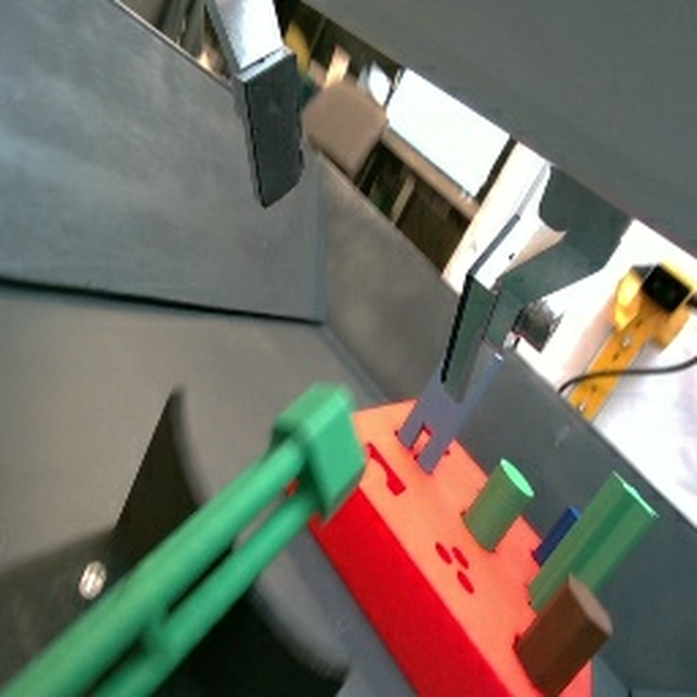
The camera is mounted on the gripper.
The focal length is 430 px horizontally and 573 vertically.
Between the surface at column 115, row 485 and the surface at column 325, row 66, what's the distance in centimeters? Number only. 276.5
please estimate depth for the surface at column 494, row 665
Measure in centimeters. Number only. 25.2
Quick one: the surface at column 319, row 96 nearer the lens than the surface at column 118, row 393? Nope.
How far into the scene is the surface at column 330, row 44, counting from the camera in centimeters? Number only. 261.4
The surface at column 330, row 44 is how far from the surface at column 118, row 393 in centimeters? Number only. 273.4
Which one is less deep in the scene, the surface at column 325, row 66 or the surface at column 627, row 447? surface at column 627, row 447
